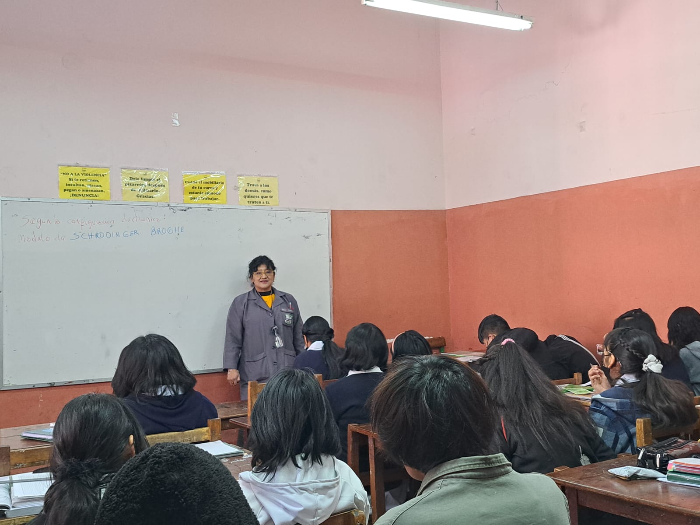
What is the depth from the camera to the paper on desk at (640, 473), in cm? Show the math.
Opposite edges: (609, 473), (663, 473)
Actual span parallel to the image plane ≈ 17.1 cm
Span in the image = 663 - 609 = 54 px
Focal length ≈ 650 px
Depth = focal length * actual span / span in the image = 650 * 17.1 / 54 = 205.8 cm
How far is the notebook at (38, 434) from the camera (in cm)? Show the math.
Opposite edges: (21, 433), (52, 438)
Actual span parallel to the image plane ≈ 14.2 cm
Span in the image = sqrt((52 - 21)^2 + (438 - 433)^2) = 31 px
Depth = focal length * actual span / span in the image = 650 * 14.2 / 31 = 297.7 cm
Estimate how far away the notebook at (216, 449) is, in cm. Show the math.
Opposite edges: (194, 446), (243, 452)
Actual span parallel to the image plane ≈ 19.1 cm
Span in the image = sqrt((243 - 194)^2 + (452 - 446)^2) = 49 px
Depth = focal length * actual span / span in the image = 650 * 19.1 / 49 = 253.4 cm
